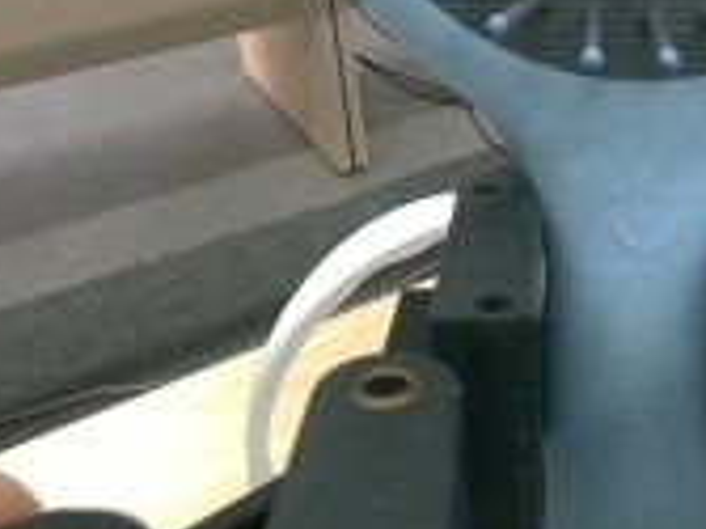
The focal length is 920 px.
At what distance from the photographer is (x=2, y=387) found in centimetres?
150.2

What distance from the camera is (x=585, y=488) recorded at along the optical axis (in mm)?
93

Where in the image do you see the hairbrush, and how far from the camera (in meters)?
[636,306], 0.088 meters

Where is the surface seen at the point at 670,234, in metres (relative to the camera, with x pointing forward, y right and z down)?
(0.086, 0.031, -0.003)

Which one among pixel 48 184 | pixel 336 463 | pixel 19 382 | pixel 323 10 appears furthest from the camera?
pixel 48 184

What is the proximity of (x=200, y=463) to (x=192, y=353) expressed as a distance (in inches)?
44.84

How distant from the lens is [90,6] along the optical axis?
152.3 cm

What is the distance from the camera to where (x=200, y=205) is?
1.851m

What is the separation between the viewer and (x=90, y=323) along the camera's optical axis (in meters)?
1.598

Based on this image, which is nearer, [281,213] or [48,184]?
[281,213]

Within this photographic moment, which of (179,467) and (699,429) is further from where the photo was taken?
(179,467)

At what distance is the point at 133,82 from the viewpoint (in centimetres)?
234.9

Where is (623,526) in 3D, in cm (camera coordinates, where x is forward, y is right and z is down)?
(9.1, 2.7, 2.6)

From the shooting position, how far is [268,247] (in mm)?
1713

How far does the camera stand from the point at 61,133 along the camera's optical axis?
216.2 centimetres

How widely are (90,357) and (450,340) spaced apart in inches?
59.67

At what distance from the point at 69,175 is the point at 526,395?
6.635ft

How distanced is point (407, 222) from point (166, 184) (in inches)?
70.95
